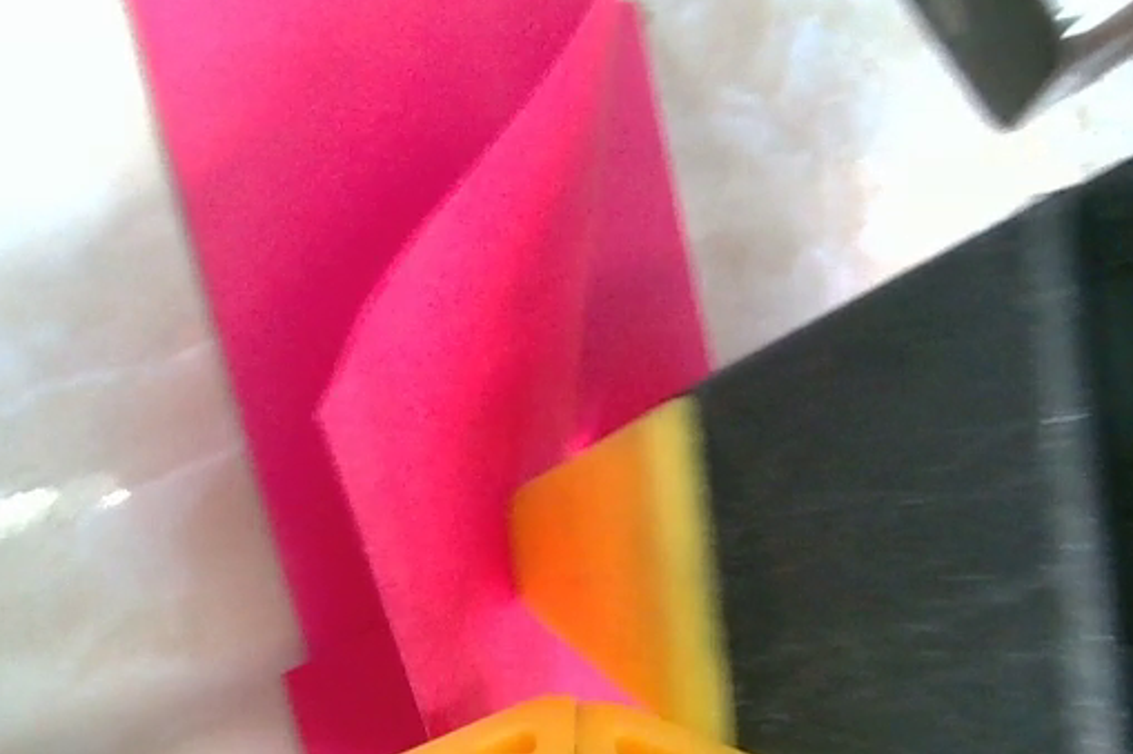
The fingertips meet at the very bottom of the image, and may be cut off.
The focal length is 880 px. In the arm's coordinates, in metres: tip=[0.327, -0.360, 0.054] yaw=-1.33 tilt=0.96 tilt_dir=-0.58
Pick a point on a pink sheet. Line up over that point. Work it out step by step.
Pink sheet: at (417, 159)
Where the gripper would land: (580, 743)
Error right in the image ~ 0.000 m
Error up in the image ~ 0.076 m
Image right, in the arm's axes = (cos(yaw), sin(yaw)) = (cos(-1.33), sin(-1.33)) = (0.238, -0.971)
Image up, in the arm's axes = (-sin(yaw), cos(yaw)) = (0.971, 0.238)
Move = error right * image right + error up * image up = 0.000 * (0.238, -0.971) + 0.076 * (0.971, 0.238) = (0.074, 0.018) m
Goal = tip + move = (0.327, -0.360) + (0.074, 0.018) = (0.401, -0.342) m
Length of the move = sqrt(0.074**2 + 0.018**2) = 0.076 m
Lined up before moving (within 0.02 m)? 0.076 >= 0.02, so no
